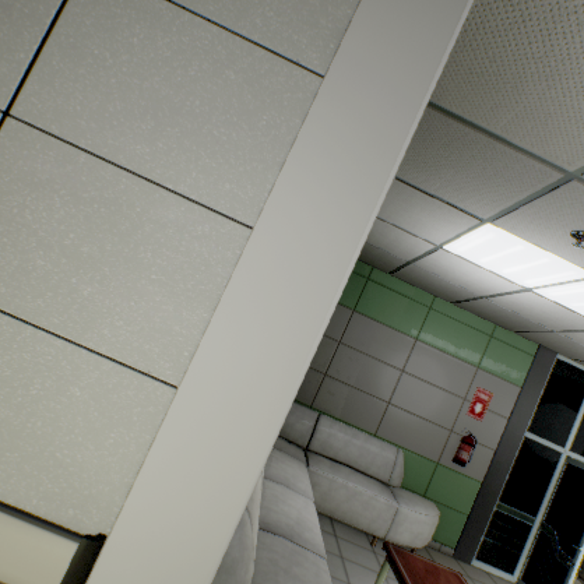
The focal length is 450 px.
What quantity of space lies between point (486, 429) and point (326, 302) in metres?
6.02

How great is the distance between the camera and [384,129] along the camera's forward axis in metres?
1.28

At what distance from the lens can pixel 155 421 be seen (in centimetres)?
122

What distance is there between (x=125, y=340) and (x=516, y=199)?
2.60 meters

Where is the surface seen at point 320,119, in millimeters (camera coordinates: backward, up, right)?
(-1282, 481, 85)

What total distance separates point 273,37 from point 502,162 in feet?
5.76

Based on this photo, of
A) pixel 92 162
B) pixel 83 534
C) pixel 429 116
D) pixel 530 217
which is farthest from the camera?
pixel 530 217

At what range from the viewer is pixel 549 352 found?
20.7 ft

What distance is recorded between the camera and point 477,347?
20.8 ft

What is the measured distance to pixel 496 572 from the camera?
6.04 meters

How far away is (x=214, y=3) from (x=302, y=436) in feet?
17.4

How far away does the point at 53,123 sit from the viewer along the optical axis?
1.29 meters

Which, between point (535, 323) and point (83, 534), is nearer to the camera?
point (83, 534)

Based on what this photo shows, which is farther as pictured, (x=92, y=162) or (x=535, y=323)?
(x=535, y=323)

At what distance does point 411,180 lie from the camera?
10.8ft

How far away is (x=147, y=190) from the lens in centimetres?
128

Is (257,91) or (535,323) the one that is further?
(535,323)

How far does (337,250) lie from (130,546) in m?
0.96

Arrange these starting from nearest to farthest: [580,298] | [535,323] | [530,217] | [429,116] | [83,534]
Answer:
[83,534]
[429,116]
[530,217]
[580,298]
[535,323]

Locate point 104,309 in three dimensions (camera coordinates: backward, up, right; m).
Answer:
(-1.25, -0.05, -0.51)

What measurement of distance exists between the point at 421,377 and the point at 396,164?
546 cm

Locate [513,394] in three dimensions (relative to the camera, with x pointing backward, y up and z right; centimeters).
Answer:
(-628, -151, 325)

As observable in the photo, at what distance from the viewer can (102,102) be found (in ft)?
4.26
